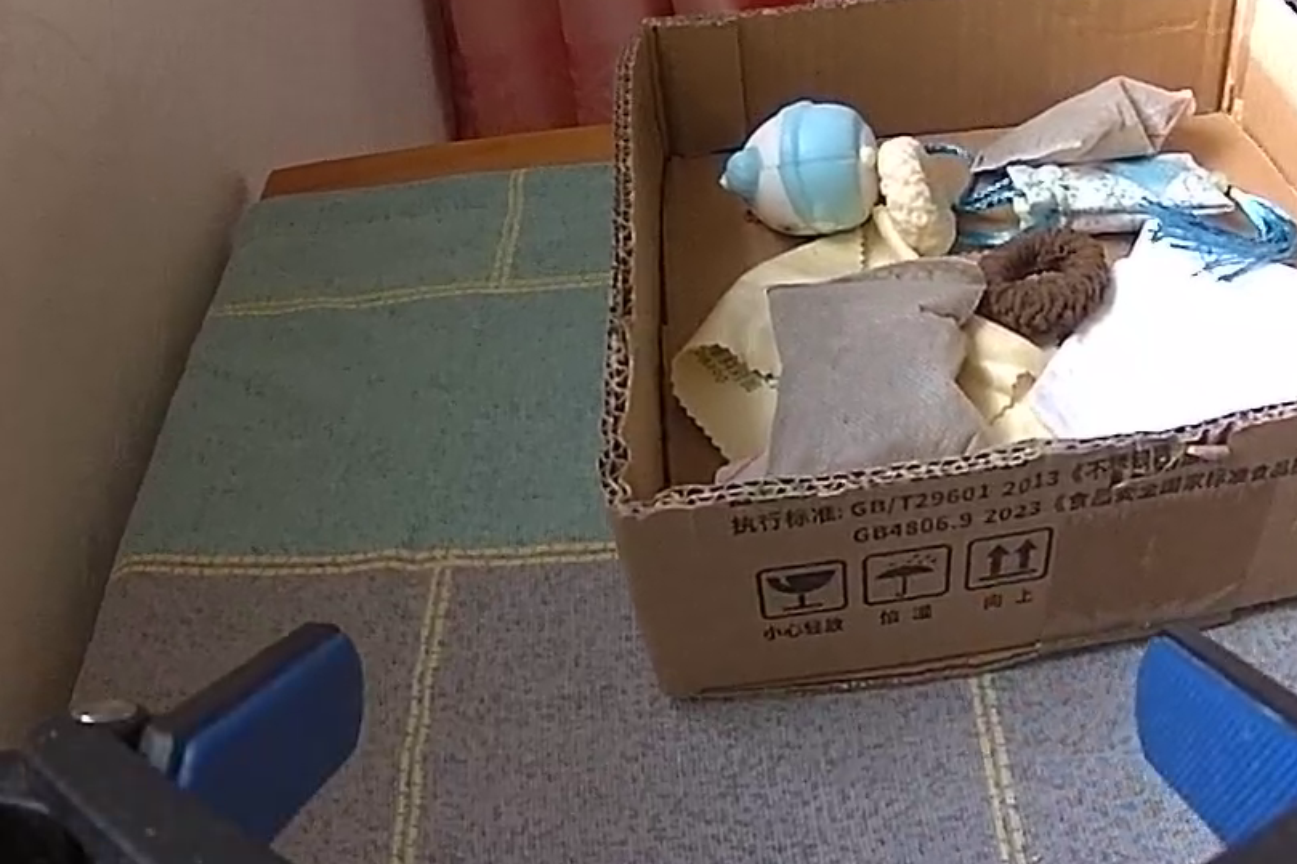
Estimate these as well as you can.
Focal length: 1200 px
The distance between the lens and the blue-white round toy is 39.1 centimeters.
A grasp on the blue-white round toy requires a jaw opening of about 4.8 centimeters.
The straight-line distance between the blue-white round toy near [804, 170] and the cardboard box near [1044, 547] is 16.9 centimeters.
